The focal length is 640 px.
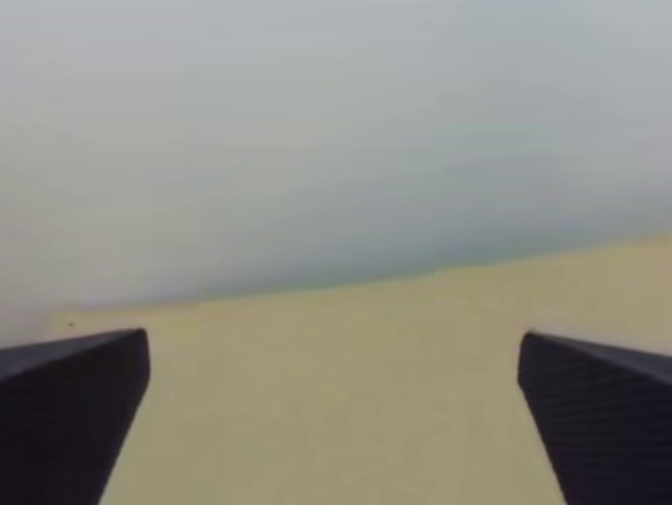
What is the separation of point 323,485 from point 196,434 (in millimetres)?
104

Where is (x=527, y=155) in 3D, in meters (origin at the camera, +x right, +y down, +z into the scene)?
(0.191, -0.094, 0.608)

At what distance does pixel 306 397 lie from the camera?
443 millimetres

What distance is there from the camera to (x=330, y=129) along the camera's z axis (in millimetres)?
577

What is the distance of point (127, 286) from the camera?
23.96 inches

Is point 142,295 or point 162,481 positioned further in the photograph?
point 142,295

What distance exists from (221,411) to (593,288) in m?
0.332

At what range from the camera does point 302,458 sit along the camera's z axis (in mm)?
383

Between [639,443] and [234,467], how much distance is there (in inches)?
13.41

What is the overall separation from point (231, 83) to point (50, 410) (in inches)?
20.04

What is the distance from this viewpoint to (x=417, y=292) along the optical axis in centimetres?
56.9

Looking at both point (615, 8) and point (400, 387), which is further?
point (615, 8)

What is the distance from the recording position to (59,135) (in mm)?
550

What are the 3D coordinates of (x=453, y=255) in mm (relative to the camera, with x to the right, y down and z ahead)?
(119, 4, 636)

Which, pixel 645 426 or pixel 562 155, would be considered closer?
pixel 645 426

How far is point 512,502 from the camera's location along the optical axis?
32.4 cm

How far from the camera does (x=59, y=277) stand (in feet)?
1.961

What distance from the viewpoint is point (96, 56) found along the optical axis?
0.529 meters

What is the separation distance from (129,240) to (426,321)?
290mm

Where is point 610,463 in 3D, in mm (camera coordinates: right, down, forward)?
(38, 31, 81)

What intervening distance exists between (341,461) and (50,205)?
15.04 inches

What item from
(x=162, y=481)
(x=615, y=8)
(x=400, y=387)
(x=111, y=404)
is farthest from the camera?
(x=615, y=8)

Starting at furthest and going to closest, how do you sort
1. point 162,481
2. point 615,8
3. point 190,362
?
point 615,8
point 190,362
point 162,481
